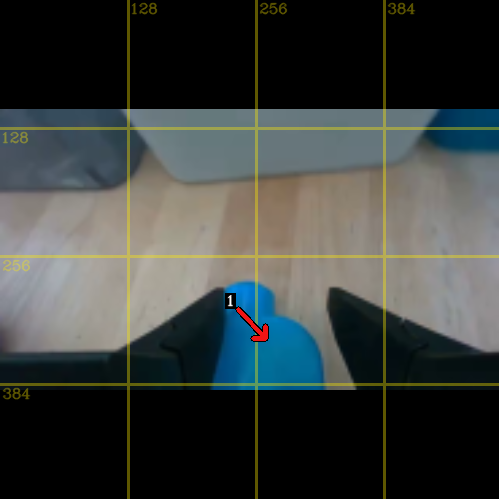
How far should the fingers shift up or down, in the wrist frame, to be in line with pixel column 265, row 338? down 11 millimeters
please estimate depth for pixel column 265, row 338 100 millimeters
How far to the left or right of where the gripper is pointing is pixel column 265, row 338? left 5 millimeters
